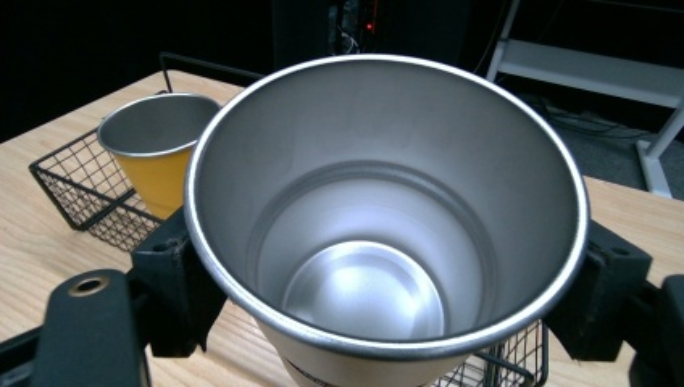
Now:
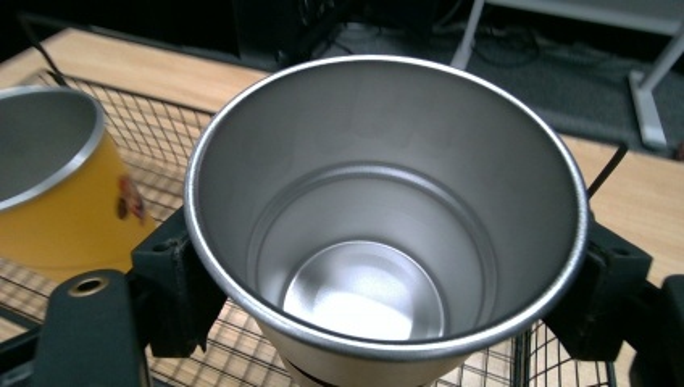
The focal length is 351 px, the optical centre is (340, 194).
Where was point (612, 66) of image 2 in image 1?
[620, 134]
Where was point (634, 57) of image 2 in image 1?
[642, 128]
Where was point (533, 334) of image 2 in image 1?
hidden
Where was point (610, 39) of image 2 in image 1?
[617, 110]
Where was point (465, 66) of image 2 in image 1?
hidden
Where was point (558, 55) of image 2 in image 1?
[568, 122]
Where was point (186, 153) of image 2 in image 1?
hidden
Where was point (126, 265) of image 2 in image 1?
hidden
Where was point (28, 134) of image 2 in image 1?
[163, 123]
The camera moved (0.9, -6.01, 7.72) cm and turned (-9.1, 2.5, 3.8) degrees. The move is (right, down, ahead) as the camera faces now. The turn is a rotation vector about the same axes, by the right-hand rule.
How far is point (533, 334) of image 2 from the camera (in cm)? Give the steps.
Same point in image 1: hidden, so can't triangulate
Depth ~ 21.4 cm
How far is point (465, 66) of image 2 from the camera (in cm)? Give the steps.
Same point in image 1: hidden, so can't triangulate
Depth ~ 155.2 cm
